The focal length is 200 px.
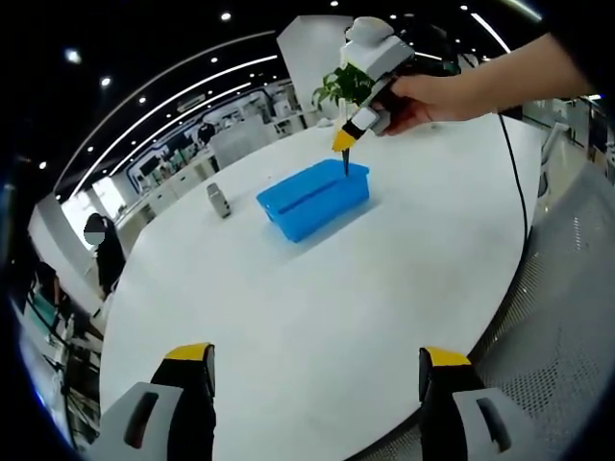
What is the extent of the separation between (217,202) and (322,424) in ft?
1.512

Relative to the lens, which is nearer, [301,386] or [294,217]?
[301,386]

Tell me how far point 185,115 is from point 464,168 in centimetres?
565.4

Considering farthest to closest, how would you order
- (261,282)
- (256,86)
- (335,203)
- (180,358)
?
1. (256,86)
2. (335,203)
3. (261,282)
4. (180,358)

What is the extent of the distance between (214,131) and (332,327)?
5.462 m

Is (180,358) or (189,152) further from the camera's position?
(189,152)

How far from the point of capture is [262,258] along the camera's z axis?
0.990ft

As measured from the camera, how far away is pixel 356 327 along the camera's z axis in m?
0.186

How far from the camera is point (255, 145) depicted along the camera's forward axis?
1.496m

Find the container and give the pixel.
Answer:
(313, 197)

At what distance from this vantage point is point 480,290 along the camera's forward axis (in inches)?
6.42

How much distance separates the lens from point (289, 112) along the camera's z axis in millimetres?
2776

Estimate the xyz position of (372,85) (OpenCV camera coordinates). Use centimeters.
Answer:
(16.1, -49.2, 45.0)

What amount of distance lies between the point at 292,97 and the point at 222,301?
553.4 centimetres

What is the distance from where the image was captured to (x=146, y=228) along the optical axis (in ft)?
2.491

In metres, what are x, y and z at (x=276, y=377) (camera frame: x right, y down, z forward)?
(-0.042, 0.127, 0.168)

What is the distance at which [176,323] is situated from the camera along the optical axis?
0.832 feet

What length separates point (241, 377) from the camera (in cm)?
17.4
